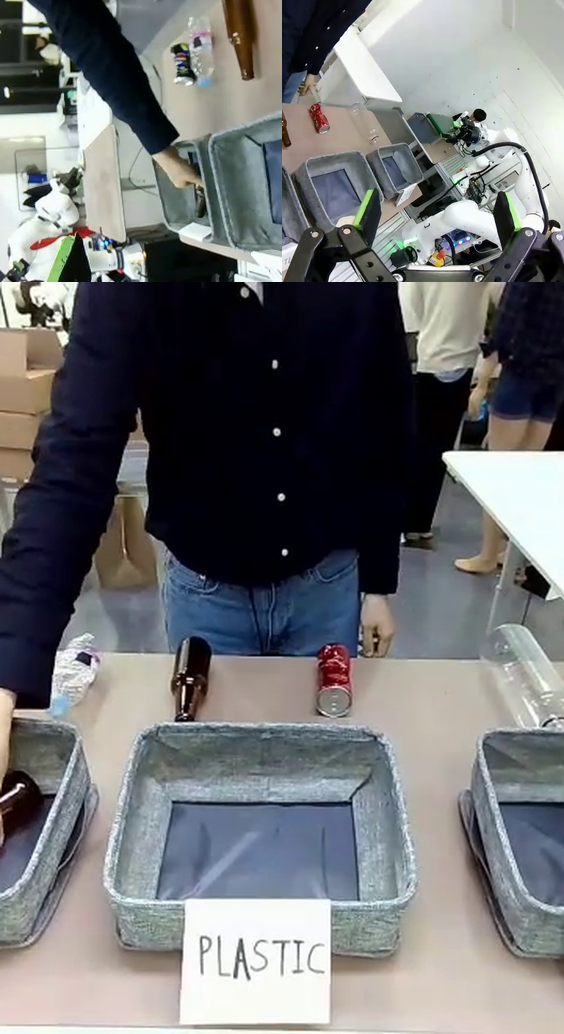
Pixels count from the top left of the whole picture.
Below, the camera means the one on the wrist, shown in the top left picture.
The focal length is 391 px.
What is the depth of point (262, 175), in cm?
72.9
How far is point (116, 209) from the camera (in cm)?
201.1
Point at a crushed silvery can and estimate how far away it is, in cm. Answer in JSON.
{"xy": [180, 64], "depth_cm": 100.6}
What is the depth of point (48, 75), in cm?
570.3
